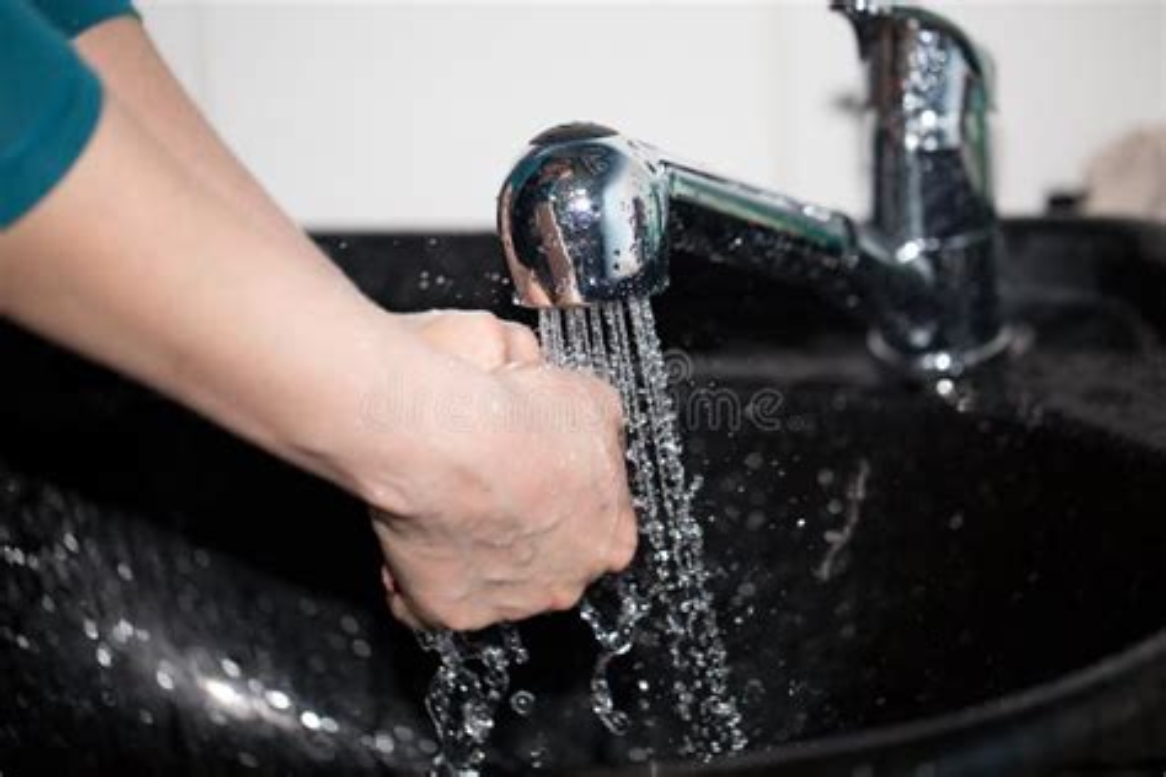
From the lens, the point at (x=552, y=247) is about 78 cm away.
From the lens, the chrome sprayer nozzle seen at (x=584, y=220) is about 78 cm away.
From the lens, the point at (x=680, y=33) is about 105 cm away.
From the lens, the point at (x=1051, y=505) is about 91 cm away.
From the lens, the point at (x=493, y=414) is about 74 cm away.
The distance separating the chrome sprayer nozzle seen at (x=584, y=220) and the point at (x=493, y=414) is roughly 8 cm.
